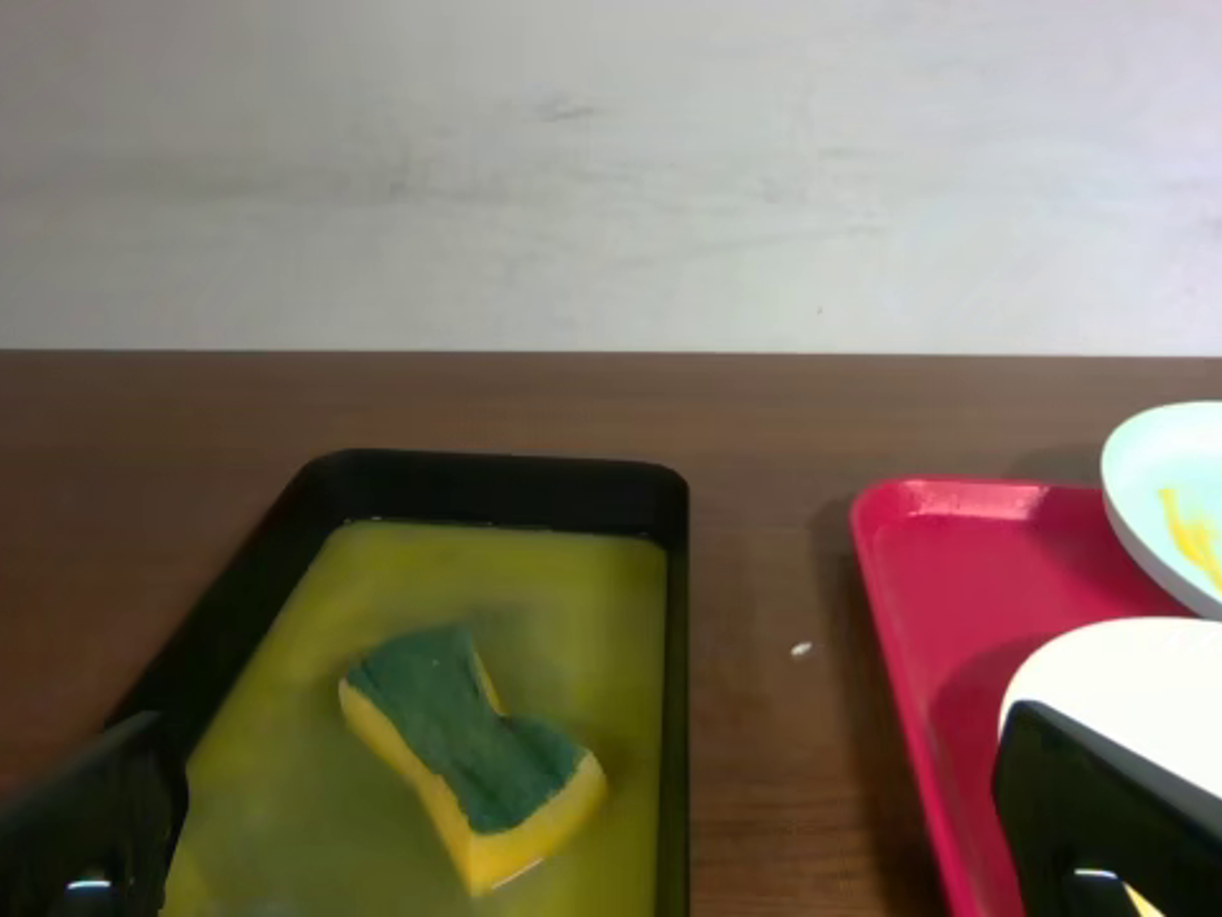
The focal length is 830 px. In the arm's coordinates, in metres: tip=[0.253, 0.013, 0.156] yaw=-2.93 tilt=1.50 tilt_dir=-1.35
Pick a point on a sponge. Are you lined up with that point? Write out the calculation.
Sponge: at (505, 778)
Spot straight below the gripper: below the picture
Gap right in the picture ≈ -0.028 m
Gap up in the picture ≈ 0.109 m
Picture right, in the arm's axes = (cos(yaw), sin(yaw)) = (cos(-2.93), sin(-2.93)) = (-0.978, -0.210)
Picture up, in the arm's axes = (-sin(yaw), cos(yaw)) = (0.210, -0.978)
Move = gap right × picture right + gap up × picture up = -0.028 × (-0.978, -0.210) + 0.109 × (0.210, -0.978) = (0.050, -0.101) m
New position = tip + move = (0.253, 0.013) + (0.050, -0.101) = (0.303, -0.088) m
Length of the move = √(0.050² + (-0.101)²) = 0.113 m
Lined up (within 0.02 m)? 0.113 ≥ 0.02, so no
